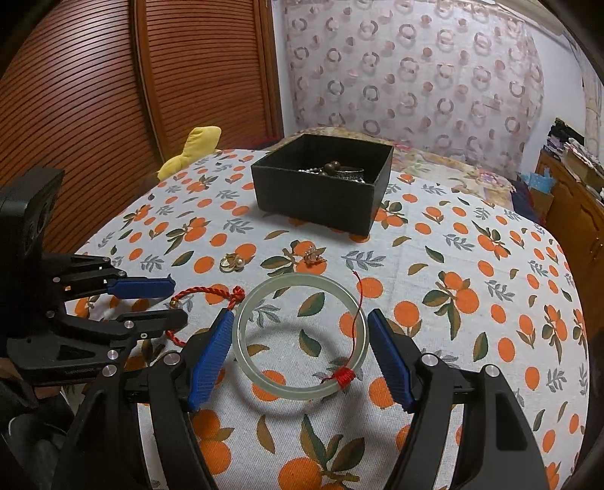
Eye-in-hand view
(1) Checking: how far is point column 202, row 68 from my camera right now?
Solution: 688 mm
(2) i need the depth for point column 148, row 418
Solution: 104 mm
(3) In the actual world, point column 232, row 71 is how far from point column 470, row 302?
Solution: 1240 mm
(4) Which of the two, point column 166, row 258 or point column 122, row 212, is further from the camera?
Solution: Point column 122, row 212
